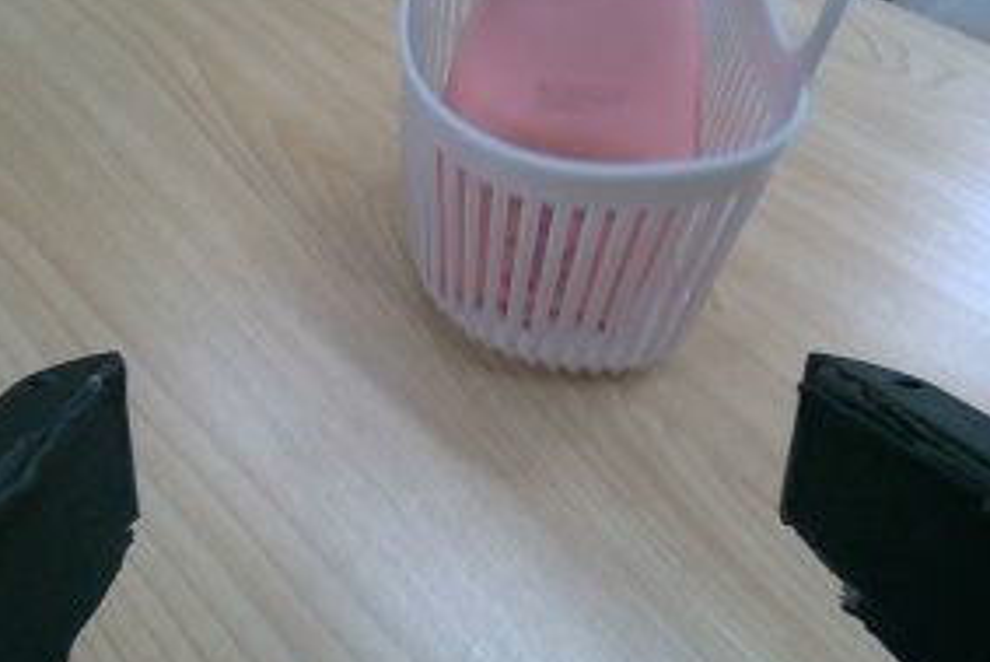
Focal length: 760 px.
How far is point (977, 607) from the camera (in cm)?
6.7
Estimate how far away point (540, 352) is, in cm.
22.6
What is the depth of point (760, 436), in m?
0.226
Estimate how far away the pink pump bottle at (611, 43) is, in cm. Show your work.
Physical size ≈ 5.9 cm
Endpoints: (456, 43), (701, 43)
Size in the image = 701 - 456 = 245 px
Depth = focal length * physical size / size in the image = 760 * 5.9 / 245 = 18.3 cm
